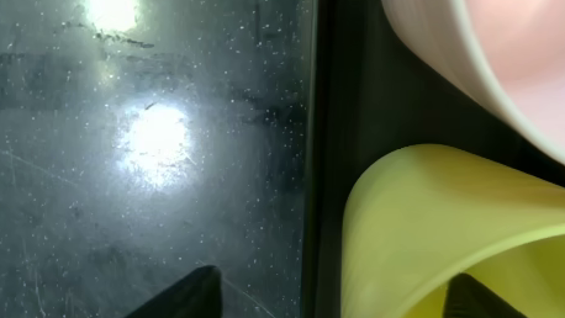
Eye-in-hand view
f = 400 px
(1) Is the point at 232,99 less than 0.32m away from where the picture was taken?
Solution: Yes
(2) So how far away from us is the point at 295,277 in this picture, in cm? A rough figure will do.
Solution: 16cm
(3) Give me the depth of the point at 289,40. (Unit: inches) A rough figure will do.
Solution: 5in
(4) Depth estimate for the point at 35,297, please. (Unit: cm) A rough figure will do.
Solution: 16cm
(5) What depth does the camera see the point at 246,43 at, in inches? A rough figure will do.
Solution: 5in
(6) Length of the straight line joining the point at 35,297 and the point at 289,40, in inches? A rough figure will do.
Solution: 6in
